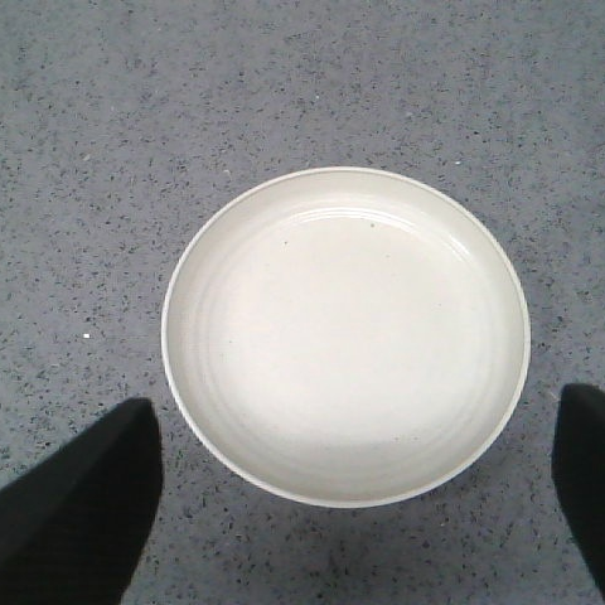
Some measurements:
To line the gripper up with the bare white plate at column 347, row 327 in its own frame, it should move 0.1 centimeters left and 8.2 centimeters down.
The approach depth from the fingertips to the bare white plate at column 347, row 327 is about 21.2 centimeters.
